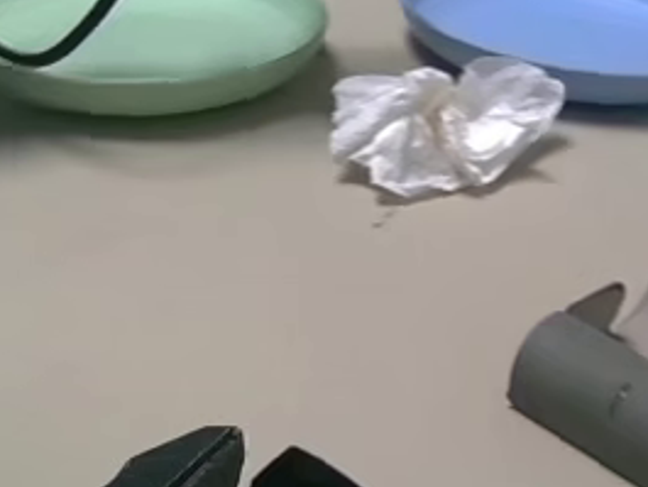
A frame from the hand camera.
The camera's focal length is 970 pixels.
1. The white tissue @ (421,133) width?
5 cm
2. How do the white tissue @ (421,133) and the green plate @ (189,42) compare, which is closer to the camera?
the white tissue
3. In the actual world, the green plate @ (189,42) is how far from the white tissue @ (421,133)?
15 cm
